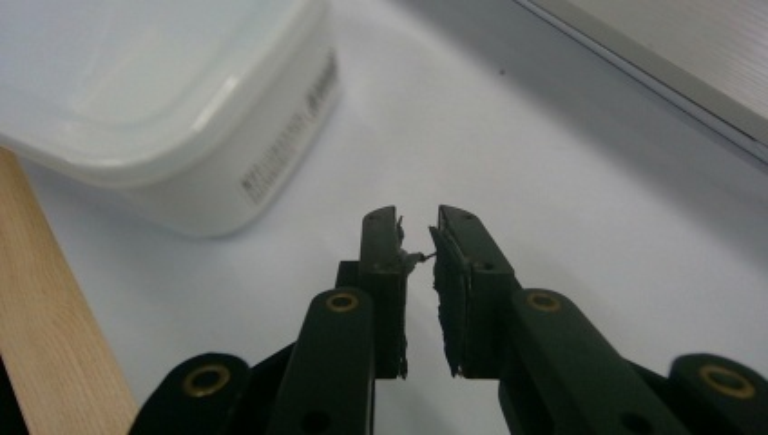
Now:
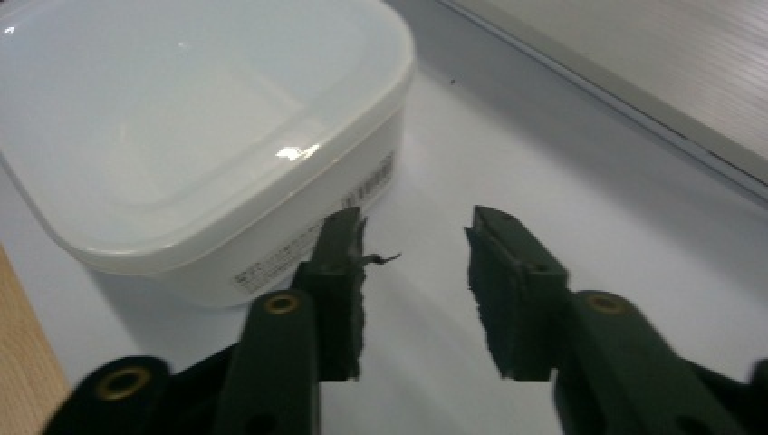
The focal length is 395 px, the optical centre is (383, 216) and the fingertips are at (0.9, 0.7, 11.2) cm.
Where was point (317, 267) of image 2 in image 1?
[370, 266]
